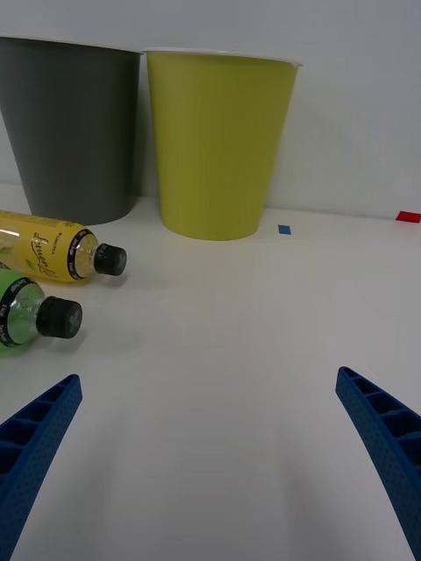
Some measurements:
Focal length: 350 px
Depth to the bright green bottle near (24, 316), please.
About 25.7 cm
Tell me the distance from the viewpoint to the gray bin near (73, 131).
About 43.2 cm
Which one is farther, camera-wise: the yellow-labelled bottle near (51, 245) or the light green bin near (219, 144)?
The light green bin
